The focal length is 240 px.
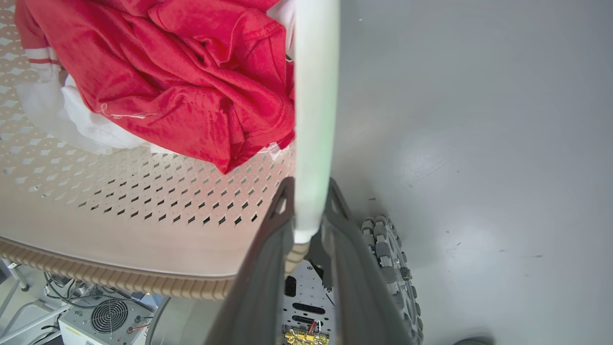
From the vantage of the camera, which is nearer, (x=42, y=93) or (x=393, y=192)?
(x=42, y=93)

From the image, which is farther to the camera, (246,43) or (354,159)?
(354,159)

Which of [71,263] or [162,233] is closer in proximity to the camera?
[71,263]

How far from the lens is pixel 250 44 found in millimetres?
182

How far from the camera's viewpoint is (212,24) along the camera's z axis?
16.8 cm

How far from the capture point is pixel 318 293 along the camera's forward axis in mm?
396

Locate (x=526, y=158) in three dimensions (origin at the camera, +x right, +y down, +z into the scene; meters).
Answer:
(0.336, -0.021, 0.356)

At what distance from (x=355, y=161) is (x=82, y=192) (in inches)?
13.87

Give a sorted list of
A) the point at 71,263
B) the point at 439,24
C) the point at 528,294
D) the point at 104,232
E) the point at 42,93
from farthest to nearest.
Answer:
the point at 528,294, the point at 439,24, the point at 42,93, the point at 104,232, the point at 71,263

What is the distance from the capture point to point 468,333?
601 mm

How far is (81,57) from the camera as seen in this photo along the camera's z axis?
0.170m

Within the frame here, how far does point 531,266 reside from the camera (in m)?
0.460

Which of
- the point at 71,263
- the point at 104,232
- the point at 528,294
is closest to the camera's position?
the point at 71,263

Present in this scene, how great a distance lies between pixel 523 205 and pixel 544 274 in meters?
0.202

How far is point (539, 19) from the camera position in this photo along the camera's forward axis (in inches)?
10.57

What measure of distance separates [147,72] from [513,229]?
58.3 cm

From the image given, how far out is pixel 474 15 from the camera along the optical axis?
0.917 feet

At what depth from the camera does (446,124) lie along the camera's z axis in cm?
35.2

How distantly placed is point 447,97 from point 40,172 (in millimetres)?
464

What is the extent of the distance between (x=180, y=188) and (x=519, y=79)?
43.1 centimetres

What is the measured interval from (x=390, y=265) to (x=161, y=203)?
281 millimetres

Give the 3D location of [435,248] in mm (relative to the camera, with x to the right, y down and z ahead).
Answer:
(259, 153, 477)

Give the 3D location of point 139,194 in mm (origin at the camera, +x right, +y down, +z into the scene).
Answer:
(-150, 20, 212)
